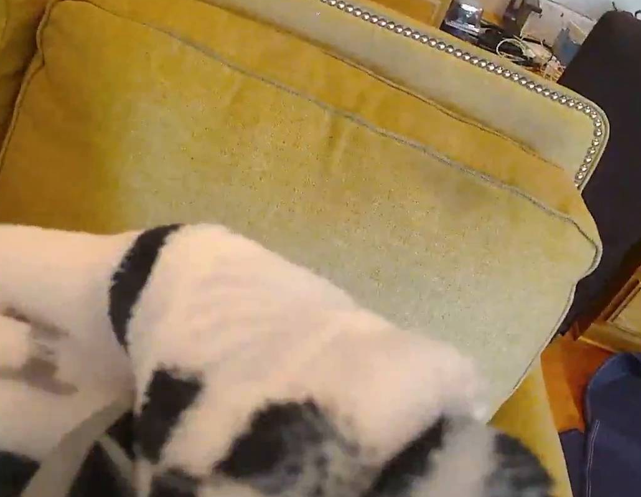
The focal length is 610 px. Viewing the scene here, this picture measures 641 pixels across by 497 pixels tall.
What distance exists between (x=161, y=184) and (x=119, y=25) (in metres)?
0.172

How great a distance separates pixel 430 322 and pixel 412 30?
383mm

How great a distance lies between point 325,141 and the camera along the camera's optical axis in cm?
60.2

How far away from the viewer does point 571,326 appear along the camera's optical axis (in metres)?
2.018

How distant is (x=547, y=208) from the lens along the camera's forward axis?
25.32 inches

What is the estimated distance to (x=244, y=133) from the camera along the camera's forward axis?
1.940 ft

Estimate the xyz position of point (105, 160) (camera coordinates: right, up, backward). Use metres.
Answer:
(-0.215, 0.089, -0.590)

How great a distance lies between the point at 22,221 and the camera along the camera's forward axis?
0.621 meters

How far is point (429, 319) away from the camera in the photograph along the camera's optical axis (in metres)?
0.621

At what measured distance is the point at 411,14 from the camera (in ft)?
4.960

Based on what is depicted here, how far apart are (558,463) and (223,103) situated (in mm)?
548

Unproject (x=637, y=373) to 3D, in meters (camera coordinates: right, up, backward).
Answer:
(1.003, -0.392, -1.939)

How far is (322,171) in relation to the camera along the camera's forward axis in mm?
595

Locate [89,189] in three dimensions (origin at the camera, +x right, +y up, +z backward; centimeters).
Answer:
(-23.4, 6.1, -59.6)

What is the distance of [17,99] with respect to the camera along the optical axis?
2.048 feet
